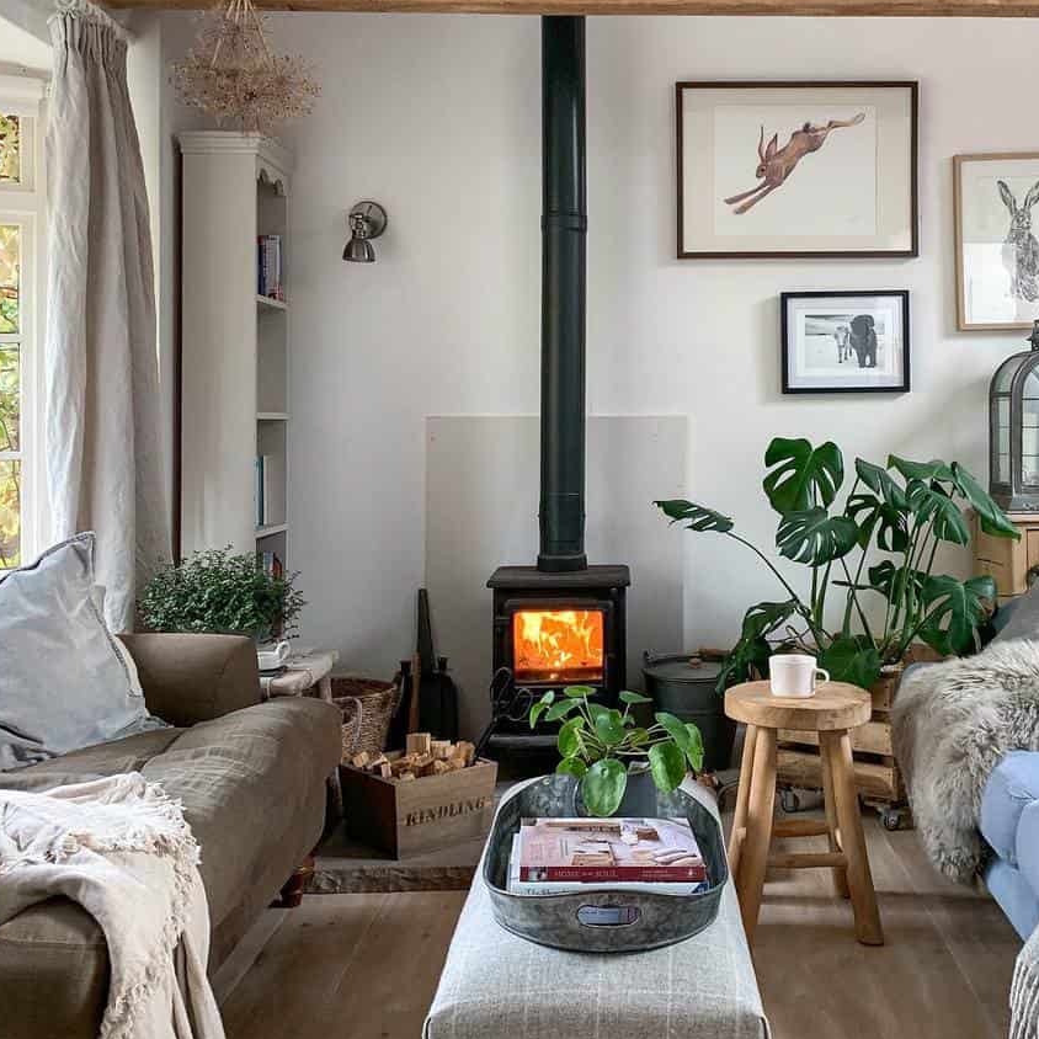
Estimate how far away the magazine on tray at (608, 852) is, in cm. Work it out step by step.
Endpoints: (511, 853), (701, 853)
Physical size ≈ 30.5 cm
Size in the image = 701 − 511 = 190 px
Focal length ≈ 1260 px
Depth = focal length × physical size / size in the image = 1260 × 30.5 / 190 = 202.3 cm
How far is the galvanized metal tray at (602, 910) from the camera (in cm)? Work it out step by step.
Endpoints: (479, 867), (728, 867)
Physical size ≈ 36.2 cm
Size in the image = 728 − 479 = 249 px
Depth = focal length × physical size / size in the image = 1260 × 36.2 / 249 = 183.2 cm
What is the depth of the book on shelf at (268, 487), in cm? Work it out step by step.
Endpoints: (272, 455), (270, 527)
Physical size ≈ 25.0 cm
Size in the image = √((272 − 270)² + (527 − 455)²) = 72 px
Depth = focal length × physical size / size in the image = 1260 × 25.0 / 72 = 437.5 cm
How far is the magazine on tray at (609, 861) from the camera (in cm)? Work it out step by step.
Endpoints: (506, 865), (707, 862)
Physical size ≈ 30.0 cm
Size in the image = √((707 − 506)² + (865 − 862)²) = 201 px
Depth = focal length × physical size / size in the image = 1260 × 30.0 / 201 = 188.1 cm
